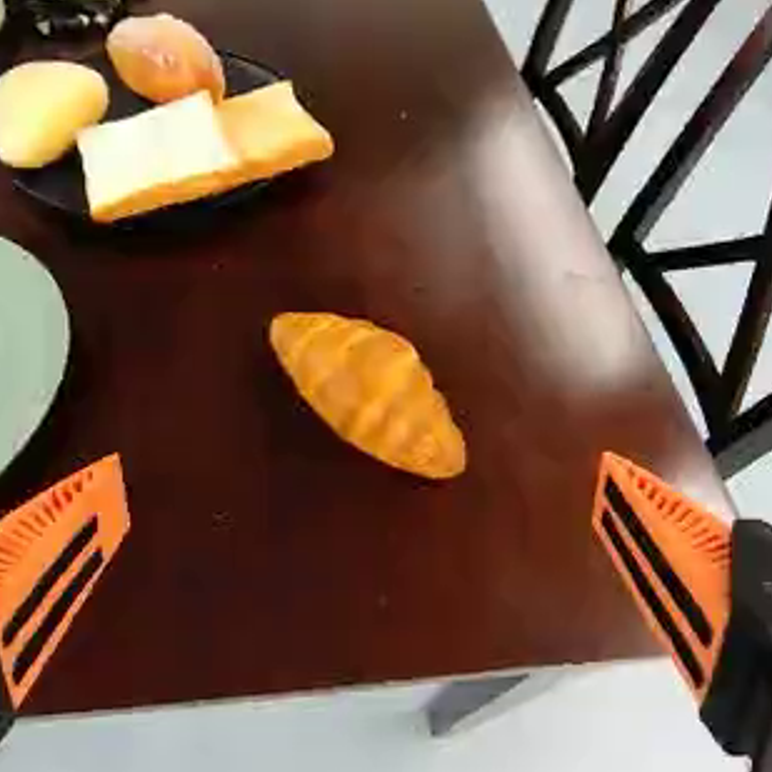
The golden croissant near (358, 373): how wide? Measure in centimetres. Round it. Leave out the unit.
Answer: 6
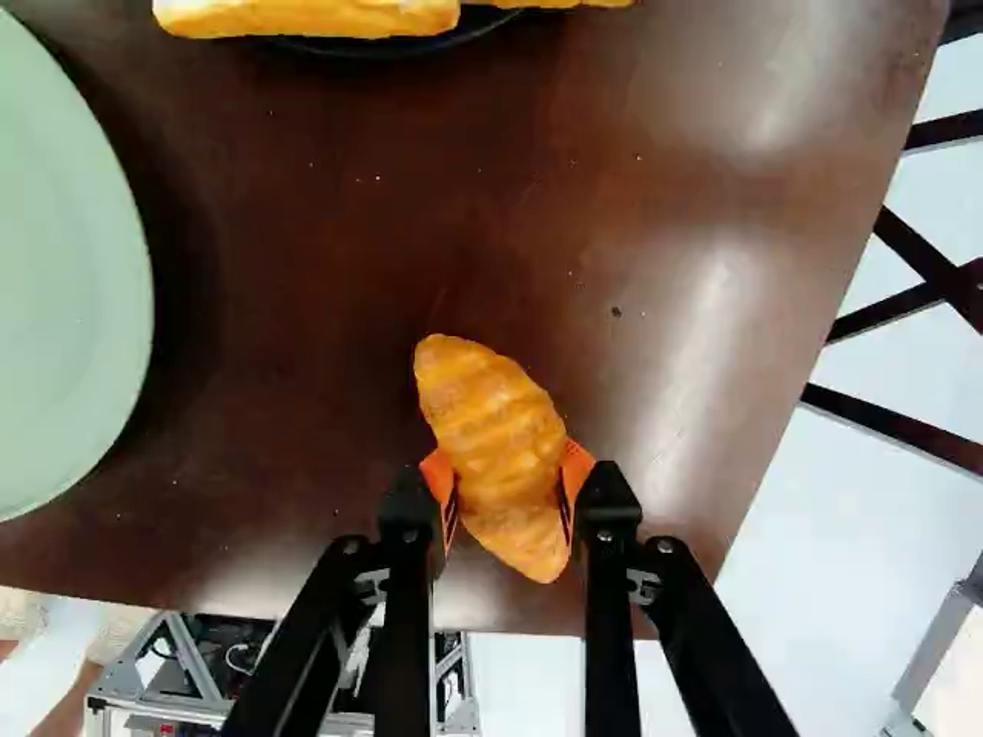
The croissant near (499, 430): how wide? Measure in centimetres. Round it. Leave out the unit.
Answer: 5
